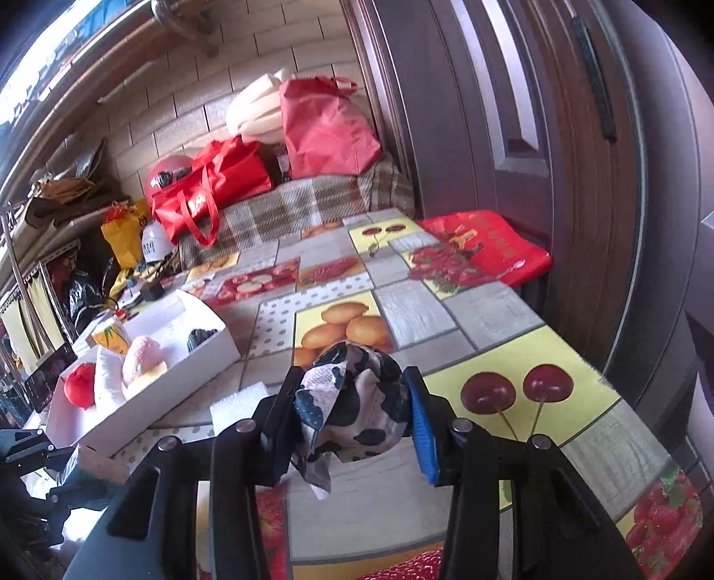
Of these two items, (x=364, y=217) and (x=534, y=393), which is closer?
(x=534, y=393)

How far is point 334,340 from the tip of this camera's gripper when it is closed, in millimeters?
145

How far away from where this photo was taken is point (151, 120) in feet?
2.507

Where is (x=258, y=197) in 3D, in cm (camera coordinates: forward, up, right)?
(72.2, 30.2, -27.4)

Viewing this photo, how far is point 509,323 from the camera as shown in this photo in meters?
0.218

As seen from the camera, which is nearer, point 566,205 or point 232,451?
point 232,451

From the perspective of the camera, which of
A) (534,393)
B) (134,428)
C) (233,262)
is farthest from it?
(233,262)

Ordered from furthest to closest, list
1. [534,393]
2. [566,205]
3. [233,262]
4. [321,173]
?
1. [321,173]
2. [233,262]
3. [566,205]
4. [534,393]

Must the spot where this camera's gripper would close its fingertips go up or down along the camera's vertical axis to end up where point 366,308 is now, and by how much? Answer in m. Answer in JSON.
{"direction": "up", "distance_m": 0.029}

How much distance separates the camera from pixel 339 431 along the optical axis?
0.089 meters

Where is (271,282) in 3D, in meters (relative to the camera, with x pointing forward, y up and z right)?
(0.440, 0.033, -0.135)

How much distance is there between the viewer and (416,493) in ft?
0.409

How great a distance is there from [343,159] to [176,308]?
52.1cm

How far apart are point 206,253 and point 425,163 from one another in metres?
0.706

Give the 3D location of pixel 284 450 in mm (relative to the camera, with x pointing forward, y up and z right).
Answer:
(77, -48, -22)

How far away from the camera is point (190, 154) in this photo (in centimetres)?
79.2

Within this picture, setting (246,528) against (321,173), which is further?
(321,173)

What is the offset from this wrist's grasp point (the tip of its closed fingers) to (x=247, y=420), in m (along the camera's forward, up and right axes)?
(-0.050, -0.002, -0.036)

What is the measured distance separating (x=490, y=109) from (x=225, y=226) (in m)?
0.797

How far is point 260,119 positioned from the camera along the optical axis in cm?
66.9

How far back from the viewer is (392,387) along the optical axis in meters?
0.104

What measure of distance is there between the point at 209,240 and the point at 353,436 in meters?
0.812

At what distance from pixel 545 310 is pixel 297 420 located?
0.614 m

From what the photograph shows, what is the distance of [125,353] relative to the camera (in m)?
0.300

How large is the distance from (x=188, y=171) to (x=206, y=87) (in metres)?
0.434

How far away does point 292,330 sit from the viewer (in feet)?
1.010

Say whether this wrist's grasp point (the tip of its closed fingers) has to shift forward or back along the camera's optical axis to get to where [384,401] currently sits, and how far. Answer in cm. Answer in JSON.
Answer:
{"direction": "back", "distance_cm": 3.1}
